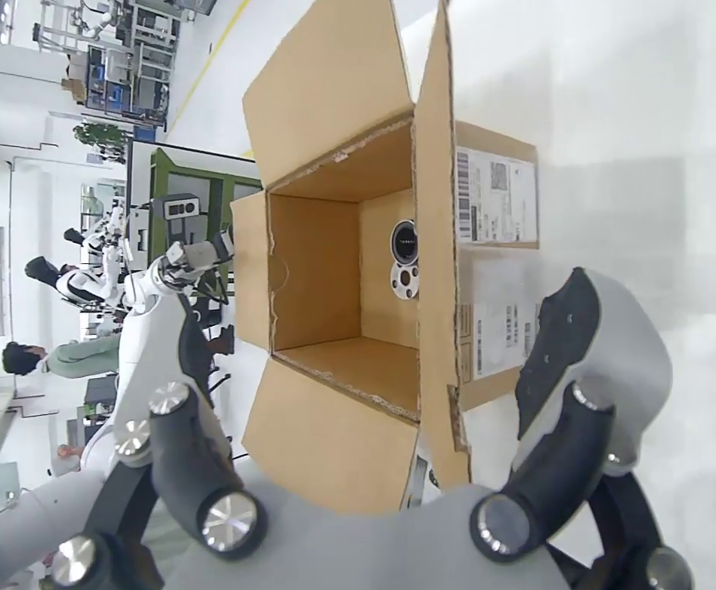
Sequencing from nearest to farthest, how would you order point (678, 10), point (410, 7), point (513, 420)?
point (678, 10) → point (513, 420) → point (410, 7)

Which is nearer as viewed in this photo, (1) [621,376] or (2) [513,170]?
(1) [621,376]

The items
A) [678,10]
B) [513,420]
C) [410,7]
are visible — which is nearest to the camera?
[678,10]

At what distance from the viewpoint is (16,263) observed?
5.099 metres

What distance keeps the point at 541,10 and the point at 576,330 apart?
38.9 cm

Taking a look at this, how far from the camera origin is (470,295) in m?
0.280

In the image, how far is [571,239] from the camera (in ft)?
1.027

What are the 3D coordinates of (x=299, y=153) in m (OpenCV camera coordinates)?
(-0.065, -0.151, 0.382)

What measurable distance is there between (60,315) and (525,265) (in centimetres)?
679.4

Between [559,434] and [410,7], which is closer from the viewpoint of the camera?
[559,434]

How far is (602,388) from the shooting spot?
0.071 metres

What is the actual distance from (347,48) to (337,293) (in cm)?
33.9

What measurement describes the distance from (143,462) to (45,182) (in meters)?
7.054

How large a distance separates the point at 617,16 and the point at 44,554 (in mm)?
914

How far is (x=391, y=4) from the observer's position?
22.0cm

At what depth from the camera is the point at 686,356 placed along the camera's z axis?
246 millimetres

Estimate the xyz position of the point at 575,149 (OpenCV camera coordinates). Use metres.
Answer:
(0.194, -0.131, 0.300)

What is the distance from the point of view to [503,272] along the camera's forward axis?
11.96 inches

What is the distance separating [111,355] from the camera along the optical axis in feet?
8.765

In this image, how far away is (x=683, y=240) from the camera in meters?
0.240

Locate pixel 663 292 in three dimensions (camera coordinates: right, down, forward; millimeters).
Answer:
(236, -1, 255)

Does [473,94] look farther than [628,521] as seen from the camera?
Yes

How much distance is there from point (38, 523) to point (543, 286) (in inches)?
27.92
